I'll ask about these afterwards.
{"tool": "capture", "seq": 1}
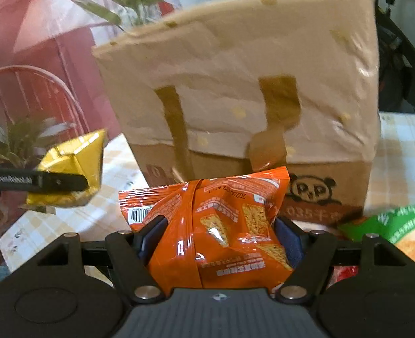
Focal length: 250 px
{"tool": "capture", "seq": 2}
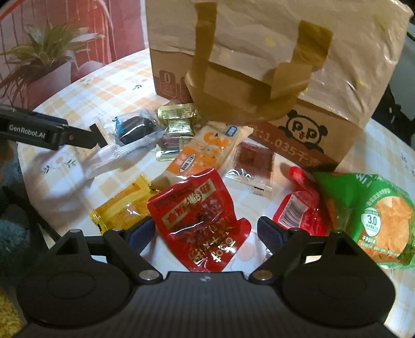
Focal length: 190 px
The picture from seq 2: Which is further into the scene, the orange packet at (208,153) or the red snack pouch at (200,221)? the orange packet
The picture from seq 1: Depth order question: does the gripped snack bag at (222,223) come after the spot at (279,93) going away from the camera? no
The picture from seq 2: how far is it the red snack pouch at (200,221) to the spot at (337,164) 6.1 inches
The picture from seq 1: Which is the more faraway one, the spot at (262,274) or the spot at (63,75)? the spot at (63,75)
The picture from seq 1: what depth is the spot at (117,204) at 14.4 inches
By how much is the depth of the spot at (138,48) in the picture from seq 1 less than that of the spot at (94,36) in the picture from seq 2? 6.1 inches
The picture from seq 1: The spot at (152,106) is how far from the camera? 9.9 inches
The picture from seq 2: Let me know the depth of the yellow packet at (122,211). 6.4 inches
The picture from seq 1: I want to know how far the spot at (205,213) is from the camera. 4.6 inches
